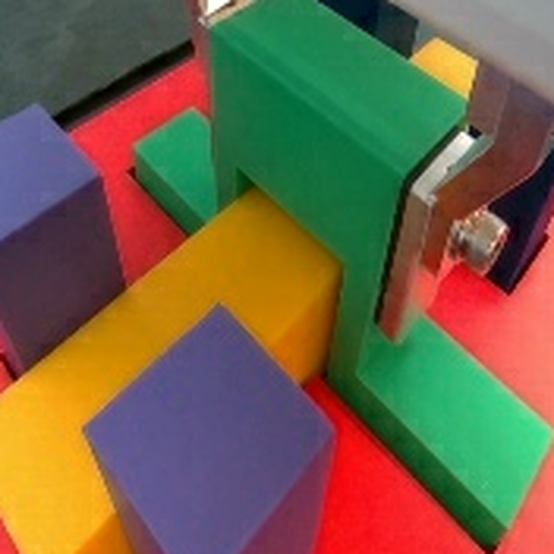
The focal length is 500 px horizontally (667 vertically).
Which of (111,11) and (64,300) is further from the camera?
(111,11)

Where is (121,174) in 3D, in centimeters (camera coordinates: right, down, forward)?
(-6.2, -3.0, 20.0)

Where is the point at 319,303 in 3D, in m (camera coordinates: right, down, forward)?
(0.012, 0.006, 0.136)

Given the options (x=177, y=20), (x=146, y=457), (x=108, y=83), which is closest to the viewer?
(x=146, y=457)

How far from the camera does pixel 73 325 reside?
127mm

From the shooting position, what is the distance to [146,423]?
0.080 metres

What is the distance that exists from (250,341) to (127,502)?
29 mm

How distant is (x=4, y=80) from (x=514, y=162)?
0.936 feet

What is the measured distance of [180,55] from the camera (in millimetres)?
350

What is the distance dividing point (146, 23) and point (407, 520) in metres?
0.294

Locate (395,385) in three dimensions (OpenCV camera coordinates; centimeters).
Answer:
(3.5, 2.4, 14.3)

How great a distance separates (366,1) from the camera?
173 millimetres

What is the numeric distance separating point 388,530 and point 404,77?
8.8cm

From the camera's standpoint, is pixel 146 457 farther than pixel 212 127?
No

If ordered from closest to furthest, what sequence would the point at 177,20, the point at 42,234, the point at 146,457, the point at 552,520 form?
1. the point at 146,457
2. the point at 42,234
3. the point at 552,520
4. the point at 177,20

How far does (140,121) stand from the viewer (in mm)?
219

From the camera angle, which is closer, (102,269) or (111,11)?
(102,269)

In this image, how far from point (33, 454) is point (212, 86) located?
8.6 centimetres

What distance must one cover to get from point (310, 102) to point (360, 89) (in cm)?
1.3

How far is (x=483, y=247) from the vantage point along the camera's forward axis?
0.345 feet

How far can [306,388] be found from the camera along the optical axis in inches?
6.01

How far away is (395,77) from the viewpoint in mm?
124

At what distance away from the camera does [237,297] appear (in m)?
0.131
